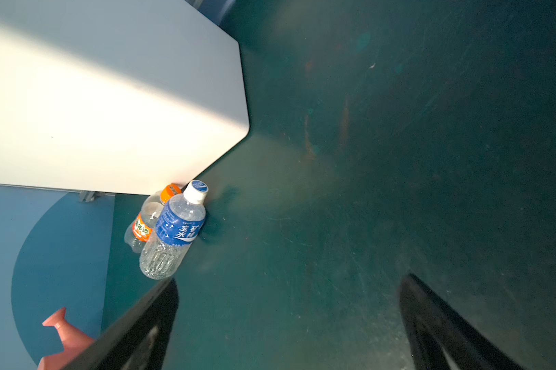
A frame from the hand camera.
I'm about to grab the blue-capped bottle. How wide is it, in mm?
60 millimetres

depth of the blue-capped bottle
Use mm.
339 millimetres

